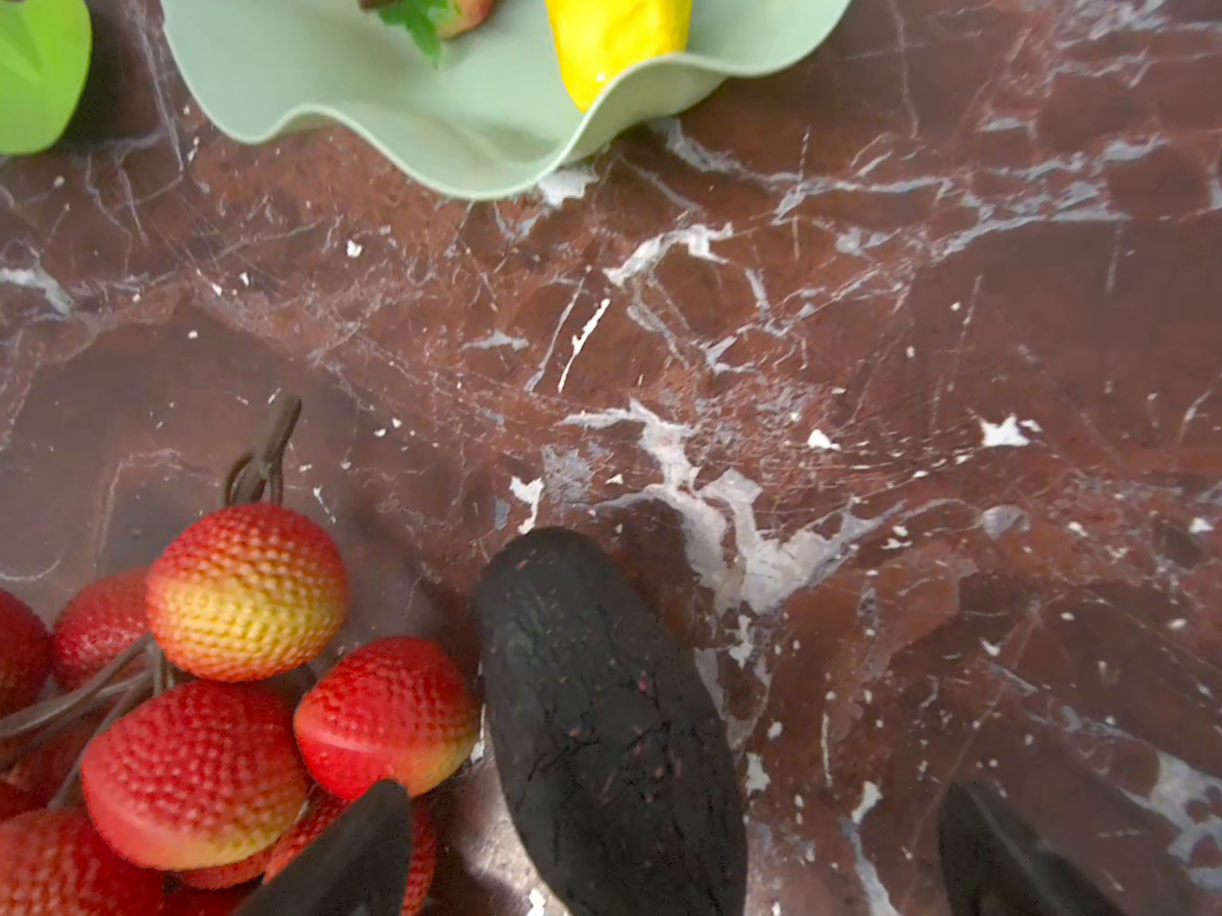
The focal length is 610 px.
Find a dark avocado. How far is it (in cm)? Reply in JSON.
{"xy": [604, 721], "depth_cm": 12.4}
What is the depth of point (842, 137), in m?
0.196
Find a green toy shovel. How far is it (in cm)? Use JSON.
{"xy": [13, 83], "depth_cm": 25.1}
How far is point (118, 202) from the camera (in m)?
0.235
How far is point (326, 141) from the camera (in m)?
0.226
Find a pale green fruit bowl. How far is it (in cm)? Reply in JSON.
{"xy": [288, 61], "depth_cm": 17.4}
